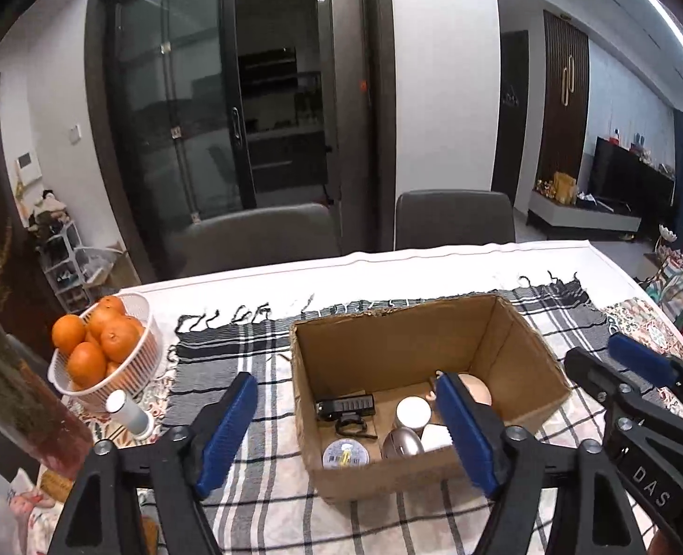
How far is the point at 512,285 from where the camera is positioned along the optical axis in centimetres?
54.0

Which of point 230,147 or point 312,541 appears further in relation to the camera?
point 230,147

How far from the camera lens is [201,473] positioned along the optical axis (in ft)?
0.204

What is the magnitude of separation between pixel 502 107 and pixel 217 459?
12.058 ft

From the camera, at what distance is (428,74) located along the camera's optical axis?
1091 mm

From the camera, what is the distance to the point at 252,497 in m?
0.247

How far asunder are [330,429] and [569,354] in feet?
0.926

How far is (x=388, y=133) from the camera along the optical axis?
1259 mm

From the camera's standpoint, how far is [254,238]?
0.645 m

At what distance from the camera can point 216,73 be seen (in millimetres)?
1048

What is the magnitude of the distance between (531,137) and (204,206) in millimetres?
2911

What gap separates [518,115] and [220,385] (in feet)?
11.046

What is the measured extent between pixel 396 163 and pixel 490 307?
1.221m

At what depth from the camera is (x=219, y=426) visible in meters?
0.081

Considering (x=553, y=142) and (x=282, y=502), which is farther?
(x=553, y=142)

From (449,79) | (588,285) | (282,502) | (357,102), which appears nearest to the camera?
(282,502)

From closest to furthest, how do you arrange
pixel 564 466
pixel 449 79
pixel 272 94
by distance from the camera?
pixel 564 466
pixel 449 79
pixel 272 94

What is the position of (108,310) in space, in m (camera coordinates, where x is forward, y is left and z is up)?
(0.361, 0.387, -0.046)

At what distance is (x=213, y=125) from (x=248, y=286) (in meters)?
1.100

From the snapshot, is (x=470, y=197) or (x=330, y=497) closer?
(x=330, y=497)

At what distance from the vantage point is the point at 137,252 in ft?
4.713

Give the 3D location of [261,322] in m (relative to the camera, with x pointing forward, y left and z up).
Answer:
(0.493, 0.143, -0.078)

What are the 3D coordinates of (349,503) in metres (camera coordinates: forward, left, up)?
(0.243, -0.007, -0.244)
